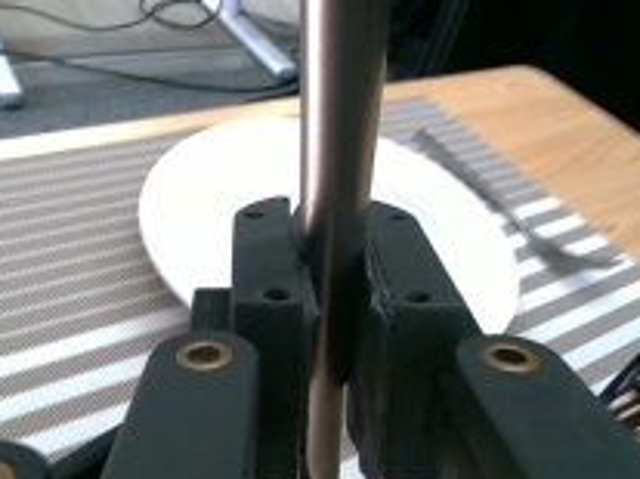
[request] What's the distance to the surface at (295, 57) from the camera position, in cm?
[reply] 216.5 cm
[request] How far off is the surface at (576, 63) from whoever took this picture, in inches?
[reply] 56.9 in
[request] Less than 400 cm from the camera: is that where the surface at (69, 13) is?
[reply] yes
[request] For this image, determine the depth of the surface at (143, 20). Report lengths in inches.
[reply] 83.7 in
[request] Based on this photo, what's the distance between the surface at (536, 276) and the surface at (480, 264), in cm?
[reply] 7.3 cm
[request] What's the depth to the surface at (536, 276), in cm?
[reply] 44.1 cm
